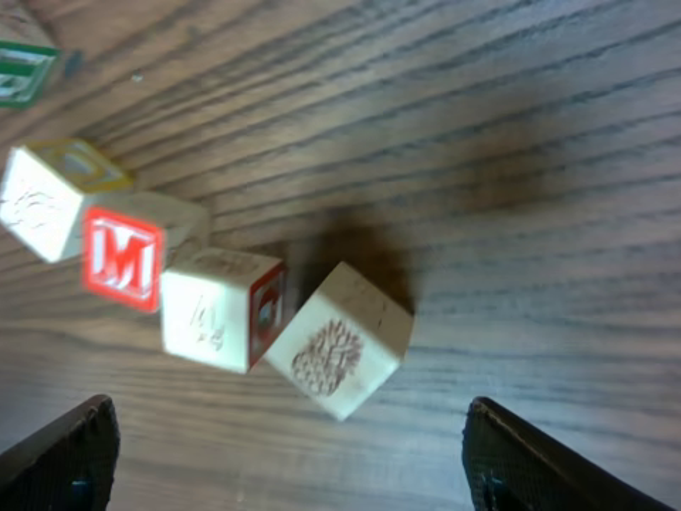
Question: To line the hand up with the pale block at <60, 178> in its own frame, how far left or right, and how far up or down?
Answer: Go 2.9 in to the left and 1.3 in up.

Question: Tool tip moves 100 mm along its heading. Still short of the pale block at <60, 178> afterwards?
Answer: No

